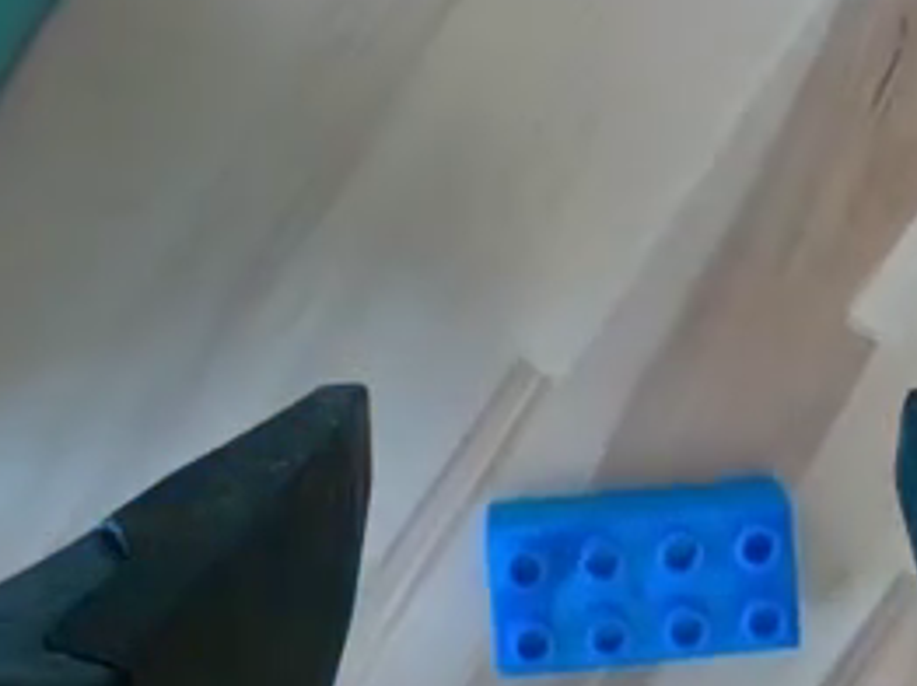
1. How wide is the blue brick at column 642, row 575 where the fingers would close on it?
A. 0.065 m B. 0.036 m
B
2. What is the real-world size of the blue brick at column 642, row 575 at its longest?
A. 0.219 m B. 0.065 m C. 0.097 m D. 0.146 m
B
